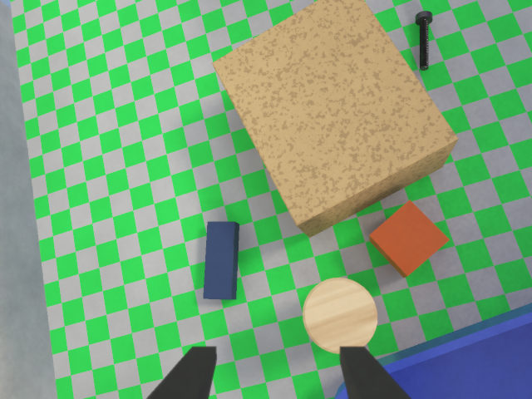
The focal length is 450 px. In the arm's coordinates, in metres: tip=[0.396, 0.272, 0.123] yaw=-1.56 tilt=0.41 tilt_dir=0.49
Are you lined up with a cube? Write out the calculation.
Cube: at (407, 238)
Where the gripper would land: (317, 327)
Error right in the picture: about 0.049 m
Error up in the picture: about 0.047 m
Picture right, in the arm's axes = (cos(yaw), sin(yaw)) = (cos(-1.56), sin(-1.56)) = (0.011, -1.000)
Picture up, in the arm's axes = (-sin(yaw), cos(yaw)) = (1.000, 0.011)
Move = error right * picture right + error up * picture up = 0.049 * (0.011, -1.000) + 0.047 * (1.000, 0.011) = (0.048, -0.048) m
Target = tip + move = (0.396, 0.272) + (0.048, -0.048) = (0.444, 0.224) m
Length of the move = sqrt(0.048^2 + (-0.048)^2) = 0.068 m
Lined up (within 0.02 m)? 0.068 >= 0.02, so no
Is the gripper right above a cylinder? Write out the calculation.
Cylinder: at (339, 314)
Where the gripper would land: (317, 327)
Error right in the picture: about 0.011 m
Error up in the picture: about 0.006 m
Picture right, in the arm's axes = (cos(yaw), sin(yaw)) = (cos(-1.56), sin(-1.56)) = (0.011, -1.000)
Picture up, in the arm's axes = (-sin(yaw), cos(yaw)) = (1.000, 0.011)
Move = error right * picture right + error up * picture up = 0.011 * (0.011, -1.000) + 0.006 * (1.000, 0.011) = (0.006, -0.011) m
Target = tip + move = (0.396, 0.272) + (0.006, -0.011) = (0.402, 0.261) m
Length of the move = sqrt(0.006^2 + (-0.011)^2) = 0.013 m
Lined up (within 0.02 m)? 0.013 < 0.02, so yes
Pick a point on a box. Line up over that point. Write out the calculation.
Box: at (334, 112)
Where the gripper would land: (317, 327)
Error right in the picture: about 0.010 m
Error up in the picture: about 0.119 m
Picture right, in the arm's axes = (cos(yaw), sin(yaw)) = (cos(-1.56), sin(-1.56)) = (0.011, -1.000)
Picture up, in the arm's axes = (-sin(yaw), cos(yaw)) = (1.000, 0.011)
Move = error right * picture right + error up * picture up = 0.010 * (0.011, -1.000) + 0.119 * (1.000, 0.011) = (0.119, -0.009) m
Target = tip + move = (0.396, 0.272) + (0.119, -0.009) = (0.515, 0.263) m
Length of the move = sqrt(0.119^2 + (-0.009)^2) = 0.119 m
Lined up before moving (within 0.02 m)? 0.119 >= 0.02, so no
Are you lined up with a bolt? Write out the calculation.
Bolt: at (424, 44)
Where the gripper would land: (317, 327)
Error right in the picture: about 0.070 m
Error up in the picture: about 0.184 m
Picture right, in the arm's axes = (cos(yaw), sin(yaw)) = (cos(-1.56), sin(-1.56)) = (0.011, -1.000)
Picture up, in the arm's axes = (-sin(yaw), cos(yaw)) = (1.000, 0.011)
Move = error right * picture right + error up * picture up = 0.070 * (0.011, -1.000) + 0.184 * (1.000, 0.011) = (0.185, -0.068) m
Target = tip + move = (0.396, 0.272) + (0.185, -0.068) = (0.581, 0.204) m
Length of the move = sqrt(0.185^2 + (-0.068)^2) = 0.197 m
Lined up (within 0.02 m)? 0.197 >= 0.02, so no
